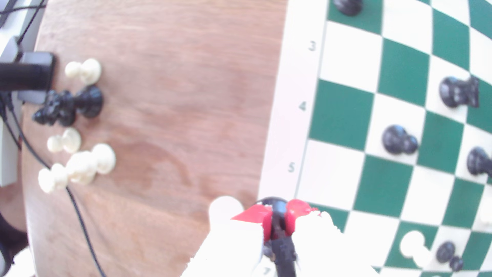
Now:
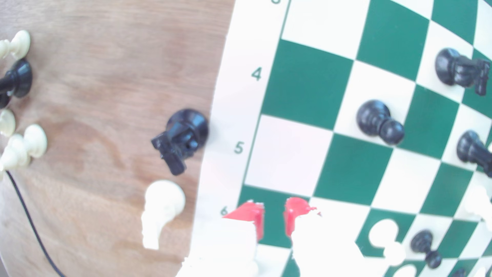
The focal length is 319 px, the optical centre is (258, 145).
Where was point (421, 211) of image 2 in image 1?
[443, 223]
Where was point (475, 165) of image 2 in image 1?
[485, 177]
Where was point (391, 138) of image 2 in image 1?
[409, 149]
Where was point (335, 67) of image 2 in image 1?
[361, 100]
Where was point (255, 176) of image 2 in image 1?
[305, 192]
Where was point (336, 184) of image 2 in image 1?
[370, 198]
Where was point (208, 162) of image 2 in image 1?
[266, 180]
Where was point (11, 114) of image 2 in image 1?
[77, 133]
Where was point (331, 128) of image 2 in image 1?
[363, 150]
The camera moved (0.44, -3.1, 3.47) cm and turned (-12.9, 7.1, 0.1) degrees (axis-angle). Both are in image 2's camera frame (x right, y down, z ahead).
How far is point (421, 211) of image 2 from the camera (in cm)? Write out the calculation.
Same point in image 1: (443, 223)
Lens distortion: too large to triangulate
Estimated depth: about 17.2 cm
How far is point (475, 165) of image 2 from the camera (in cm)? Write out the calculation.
Same point in image 1: (485, 177)
Lens distortion: too large to triangulate
Estimated depth: about 16.2 cm
